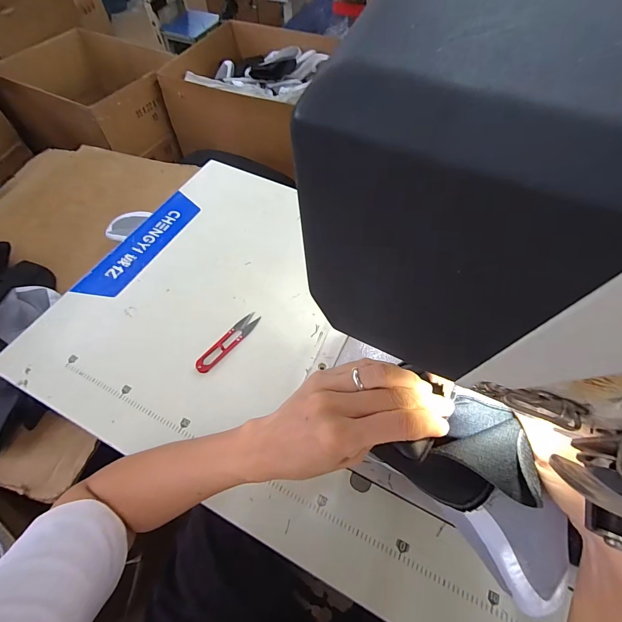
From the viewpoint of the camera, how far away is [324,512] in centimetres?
38.9

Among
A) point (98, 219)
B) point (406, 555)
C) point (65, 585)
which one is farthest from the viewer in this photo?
point (98, 219)

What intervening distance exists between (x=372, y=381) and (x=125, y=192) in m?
1.002

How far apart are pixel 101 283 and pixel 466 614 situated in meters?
0.651

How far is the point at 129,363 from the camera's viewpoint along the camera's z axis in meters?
0.479

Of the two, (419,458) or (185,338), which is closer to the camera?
(419,458)

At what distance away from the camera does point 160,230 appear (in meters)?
0.617

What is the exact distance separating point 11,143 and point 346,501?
181.8 centimetres

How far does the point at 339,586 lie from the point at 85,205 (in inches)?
40.08

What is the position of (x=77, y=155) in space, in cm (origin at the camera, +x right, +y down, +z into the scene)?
(-64.9, -43.3, 92.9)

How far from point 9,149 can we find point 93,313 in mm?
1370

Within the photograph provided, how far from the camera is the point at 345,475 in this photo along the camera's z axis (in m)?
0.408

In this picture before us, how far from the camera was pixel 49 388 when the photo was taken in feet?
1.498

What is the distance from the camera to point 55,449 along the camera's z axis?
54.4 cm

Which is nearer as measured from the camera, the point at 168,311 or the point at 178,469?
the point at 178,469

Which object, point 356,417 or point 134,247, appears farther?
point 134,247

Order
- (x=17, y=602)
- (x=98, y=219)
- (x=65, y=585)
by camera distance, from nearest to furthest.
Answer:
1. (x=17, y=602)
2. (x=65, y=585)
3. (x=98, y=219)

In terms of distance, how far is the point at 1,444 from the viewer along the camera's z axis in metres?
0.524

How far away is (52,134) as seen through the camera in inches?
50.10

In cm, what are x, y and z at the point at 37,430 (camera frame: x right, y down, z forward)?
(-45.4, 19.8, 55.5)

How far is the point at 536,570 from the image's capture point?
243 mm

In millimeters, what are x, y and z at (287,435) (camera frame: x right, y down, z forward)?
(-17, 91, 243)

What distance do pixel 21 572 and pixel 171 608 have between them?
31.0 cm
